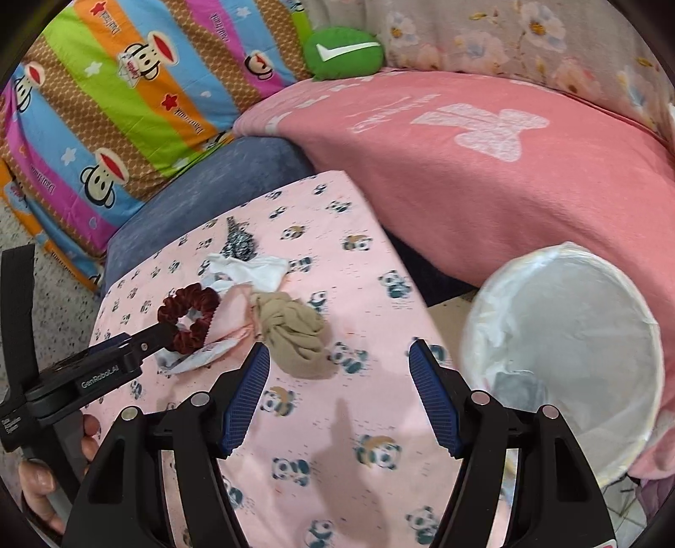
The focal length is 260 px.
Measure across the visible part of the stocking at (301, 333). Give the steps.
True size ≈ 6.7 cm
Endpoints: (260, 338), (330, 330)
Size in pixels = √((330 − 260)² + (338 − 330)²) = 70 px
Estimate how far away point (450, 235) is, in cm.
39.9
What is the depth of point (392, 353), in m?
0.22
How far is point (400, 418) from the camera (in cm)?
18.1
